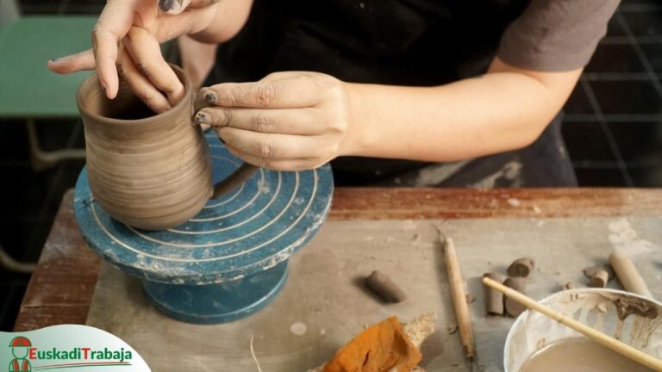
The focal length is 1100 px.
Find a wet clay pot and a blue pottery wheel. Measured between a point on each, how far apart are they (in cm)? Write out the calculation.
Wet clay pot: at (147, 158), depth ≈ 79.8 cm
Blue pottery wheel: at (215, 242), depth ≈ 84.8 cm
Offset across the image ≈ 7.7 cm
Depth offset = 84.8 - 79.8 = 5.0 cm
Total distance = sqrt(offset across the image^2 + depth offset^2) = sqrt(7.7^2 + 5.0^2) = 9.2 cm
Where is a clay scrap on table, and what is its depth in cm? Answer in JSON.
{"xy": [384, 288], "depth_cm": 90.1}
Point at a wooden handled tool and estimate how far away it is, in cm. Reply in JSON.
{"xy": [459, 299], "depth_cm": 89.7}
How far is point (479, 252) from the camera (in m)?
0.947
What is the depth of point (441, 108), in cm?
93.1
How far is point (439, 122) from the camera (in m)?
0.930
